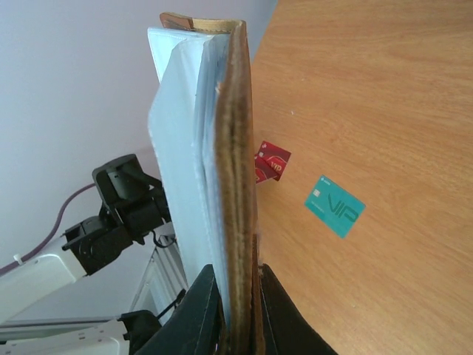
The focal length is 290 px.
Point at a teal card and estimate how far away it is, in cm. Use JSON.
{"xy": [337, 207], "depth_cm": 39.6}
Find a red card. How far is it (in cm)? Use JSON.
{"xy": [263, 170], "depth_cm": 53.6}
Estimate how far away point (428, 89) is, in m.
0.337
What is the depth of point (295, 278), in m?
0.423
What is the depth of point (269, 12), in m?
0.707
